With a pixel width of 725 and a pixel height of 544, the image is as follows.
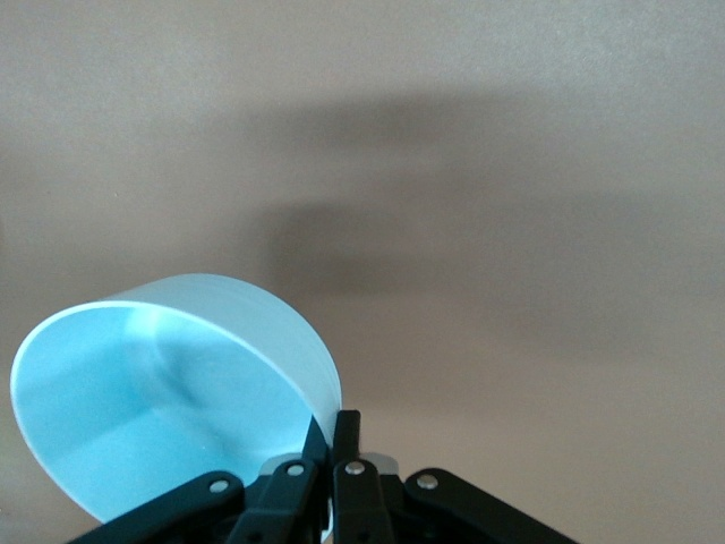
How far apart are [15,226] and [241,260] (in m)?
0.238

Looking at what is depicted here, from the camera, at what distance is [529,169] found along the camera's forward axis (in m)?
0.278

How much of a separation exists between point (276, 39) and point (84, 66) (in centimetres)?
16.0

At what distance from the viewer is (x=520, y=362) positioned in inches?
13.17

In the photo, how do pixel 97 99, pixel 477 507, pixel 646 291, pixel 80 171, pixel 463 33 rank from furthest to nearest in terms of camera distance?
pixel 80 171 > pixel 97 99 > pixel 646 291 > pixel 463 33 > pixel 477 507

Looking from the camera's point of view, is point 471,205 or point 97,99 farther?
point 97,99

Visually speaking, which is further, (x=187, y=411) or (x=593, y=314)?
(x=593, y=314)

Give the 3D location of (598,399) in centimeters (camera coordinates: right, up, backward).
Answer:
(17.7, -9.6, -33.0)

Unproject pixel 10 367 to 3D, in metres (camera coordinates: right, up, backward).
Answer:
(-0.407, -0.108, -0.498)

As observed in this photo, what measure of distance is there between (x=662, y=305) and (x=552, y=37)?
7.33 inches

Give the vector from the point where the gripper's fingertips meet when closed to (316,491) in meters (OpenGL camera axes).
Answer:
(-0.002, 0.002, 0.049)

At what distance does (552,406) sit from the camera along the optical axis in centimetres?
34.3

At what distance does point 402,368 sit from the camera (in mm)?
364

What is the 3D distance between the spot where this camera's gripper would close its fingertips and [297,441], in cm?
4.4

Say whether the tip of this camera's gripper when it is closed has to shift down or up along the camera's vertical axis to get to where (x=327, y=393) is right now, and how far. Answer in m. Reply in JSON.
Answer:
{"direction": "up", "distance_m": 0.019}

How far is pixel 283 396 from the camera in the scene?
194 mm

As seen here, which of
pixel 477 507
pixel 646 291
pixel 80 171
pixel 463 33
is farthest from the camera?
pixel 80 171

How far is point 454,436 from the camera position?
0.379m

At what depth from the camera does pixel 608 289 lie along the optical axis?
29.6cm

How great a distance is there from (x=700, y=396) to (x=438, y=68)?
0.291 metres

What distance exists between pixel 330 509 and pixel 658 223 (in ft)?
0.857

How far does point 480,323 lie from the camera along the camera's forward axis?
0.329 metres

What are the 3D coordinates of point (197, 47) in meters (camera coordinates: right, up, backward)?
(-0.116, 0.157, -0.301)

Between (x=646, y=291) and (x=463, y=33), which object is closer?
(x=463, y=33)

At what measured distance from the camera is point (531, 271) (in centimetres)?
30.4

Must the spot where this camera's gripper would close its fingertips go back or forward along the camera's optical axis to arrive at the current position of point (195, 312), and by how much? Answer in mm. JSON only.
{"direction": "back", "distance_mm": 35}

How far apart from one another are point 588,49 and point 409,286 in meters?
0.186
